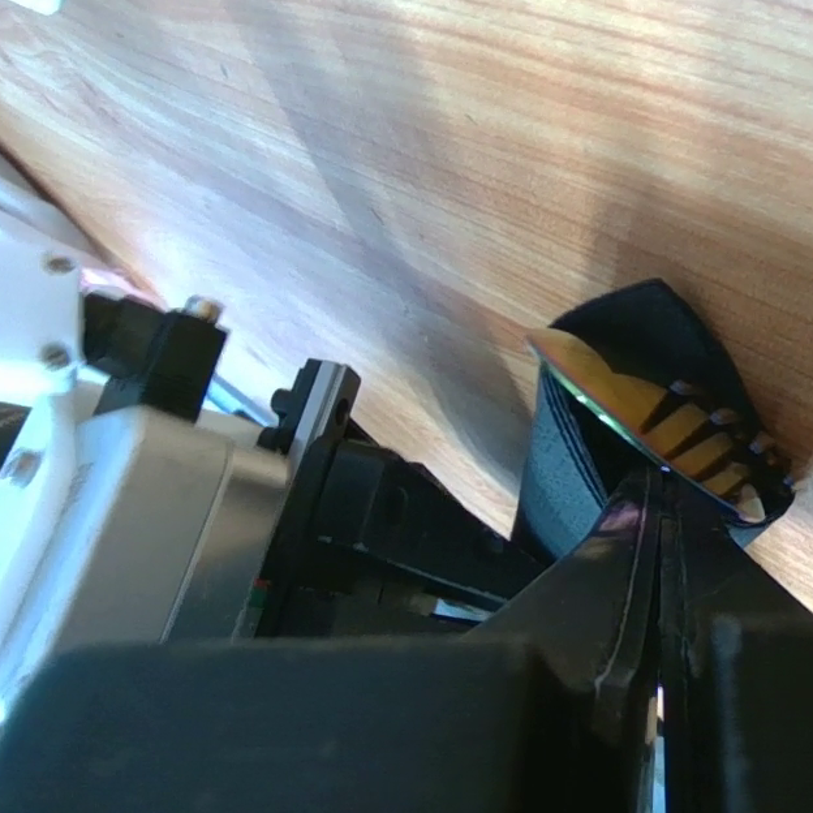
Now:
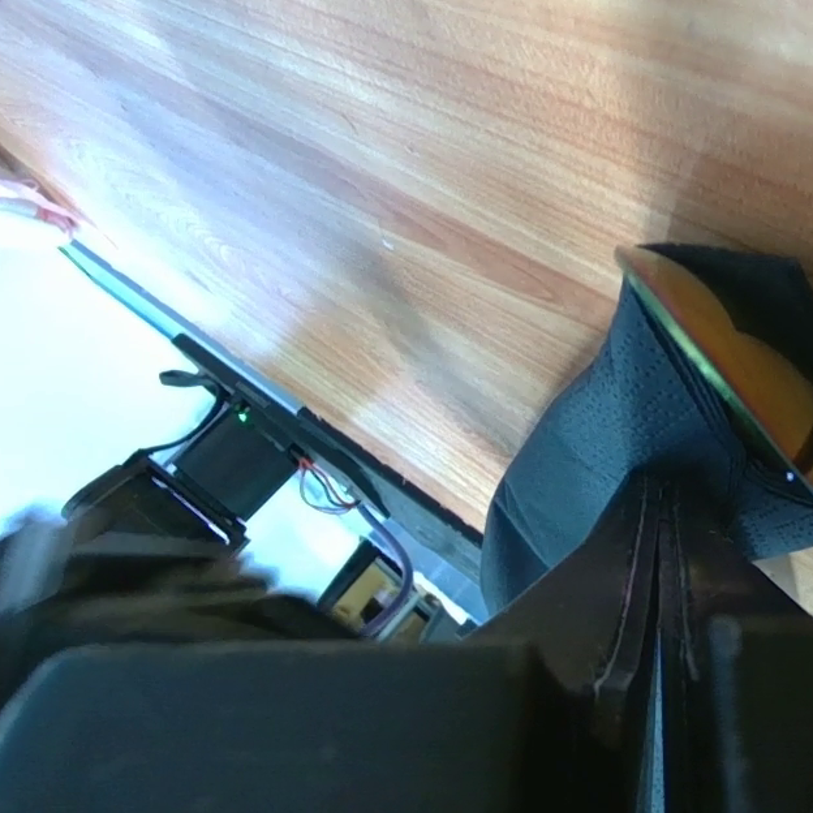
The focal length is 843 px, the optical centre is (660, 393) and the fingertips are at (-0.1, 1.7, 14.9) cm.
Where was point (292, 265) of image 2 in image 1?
[335, 336]
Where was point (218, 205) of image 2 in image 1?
[277, 286]
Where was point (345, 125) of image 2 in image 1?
[375, 218]
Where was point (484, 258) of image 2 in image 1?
[475, 321]
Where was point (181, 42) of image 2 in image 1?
[255, 155]
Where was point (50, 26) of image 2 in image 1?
[154, 143]
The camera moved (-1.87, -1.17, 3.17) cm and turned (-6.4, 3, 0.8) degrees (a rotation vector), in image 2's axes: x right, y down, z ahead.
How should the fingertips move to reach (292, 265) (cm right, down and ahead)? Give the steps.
Match in image 1: (335, 336)
Lens distortion: small
Without the rotation = (335, 336) rotated by (6.4, -3, -0.8) degrees = (277, 243)
Parallax in y = 243 - 265 = -22 px
Pixels from centre = 243 - 393 = -150 px
Depth = (focal length * move down - pixels from centre * move ahead) / parallax = (843 * (-1.17) - (-150) * 3.17) / (-22) = (-986.31 - (-475.5)) / (-22) = -510.81 / (-22) = 23.2 cm
Right of the camera = (x - centre x) * depth / focal length = (292 - 660) * 23.2 / 843 = -10.1 cm
Down from the camera = (y - centre y) * depth / focal length = (265 - 393) * 23.2 / 843 = -3.5 cm
From the fingertips = (right, down, depth) - fingertips = (-10.1, -3.5, 23.2) - (-0.1, 1.7, 14.9) = (-10.0, -5.2, 8.3) cm
Between the fingers? no
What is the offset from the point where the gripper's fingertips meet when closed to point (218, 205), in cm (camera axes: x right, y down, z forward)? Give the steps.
Match in image 1: (277, 286)
Lens distortion: small
Without the rotation = (277, 286) rotated by (6.4, -3, -0.8) degrees = (211, 190)
Parallax in y = 190 - 205 = -15 px
Pixels from centre = 190 - 393 = -203 px
Depth = (focal length * move down - pixels from centre * move ahead) / parallax = (843 * (-1.17) - (-203) * 3.17) / (-15) = (-986.31 - (-643.51)) / (-15) = -342.8 / (-15) = 22.9 cm
Right of the camera = (x - centre x) * depth / focal length = (218 - 660) * 22.9 / 843 = -12.0 cm
Down from the camera = (y - centre y) * depth / focal length = (205 - 393) * 22.9 / 843 = -5.1 cm
From the fingertips = (right, down, depth) - fingertips = (-12.0, -5.1, 22.9) - (-0.1, 1.7, 14.9) = (-11.9, -6.8, 8.0) cm
Between the fingers? no
